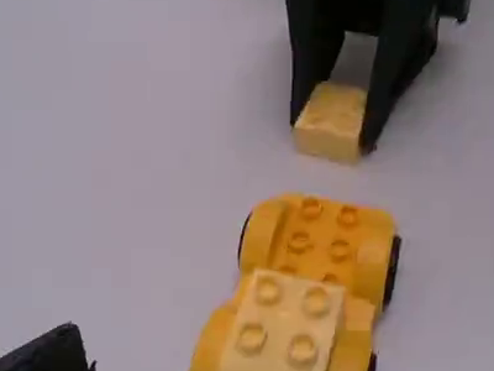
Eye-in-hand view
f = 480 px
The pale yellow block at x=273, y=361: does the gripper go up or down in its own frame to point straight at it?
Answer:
It's down in the gripper's frame.
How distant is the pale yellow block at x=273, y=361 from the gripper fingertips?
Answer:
Distance is 5.6 cm.
